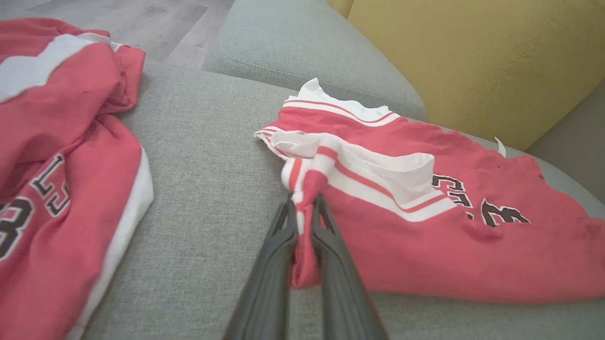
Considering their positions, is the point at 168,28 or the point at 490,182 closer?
the point at 490,182

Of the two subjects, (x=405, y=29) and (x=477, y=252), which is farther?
(x=405, y=29)

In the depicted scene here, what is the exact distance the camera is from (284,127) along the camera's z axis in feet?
0.734

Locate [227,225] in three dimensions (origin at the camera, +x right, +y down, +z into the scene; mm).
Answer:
(-47, 28, 146)

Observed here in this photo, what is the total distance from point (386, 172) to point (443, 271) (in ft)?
0.225

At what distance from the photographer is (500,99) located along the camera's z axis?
1.702ft

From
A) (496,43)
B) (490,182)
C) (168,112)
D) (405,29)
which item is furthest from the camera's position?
(405,29)

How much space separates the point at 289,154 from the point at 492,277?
6.34 inches

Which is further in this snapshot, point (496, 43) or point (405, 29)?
point (405, 29)

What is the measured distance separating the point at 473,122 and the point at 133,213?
0.700 meters

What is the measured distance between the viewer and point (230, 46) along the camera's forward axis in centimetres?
47.2

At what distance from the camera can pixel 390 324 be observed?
134mm

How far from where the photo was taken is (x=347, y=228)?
0.401 ft

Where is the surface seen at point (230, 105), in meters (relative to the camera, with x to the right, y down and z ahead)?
(-0.077, -0.080, 0.244)

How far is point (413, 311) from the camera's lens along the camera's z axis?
0.144 metres

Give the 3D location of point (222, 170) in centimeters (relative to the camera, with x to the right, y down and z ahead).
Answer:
(-6.1, -0.8, 17.5)

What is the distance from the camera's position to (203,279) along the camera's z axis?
0.399 ft

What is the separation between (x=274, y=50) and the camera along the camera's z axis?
48.6 cm

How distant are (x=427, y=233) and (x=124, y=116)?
248 mm

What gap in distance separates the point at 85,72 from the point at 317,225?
20.7cm

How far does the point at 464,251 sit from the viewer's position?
15.5 cm

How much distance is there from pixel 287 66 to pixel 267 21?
9.01 inches

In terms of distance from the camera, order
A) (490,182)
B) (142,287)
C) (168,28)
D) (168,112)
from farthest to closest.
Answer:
(168,28) → (490,182) → (168,112) → (142,287)
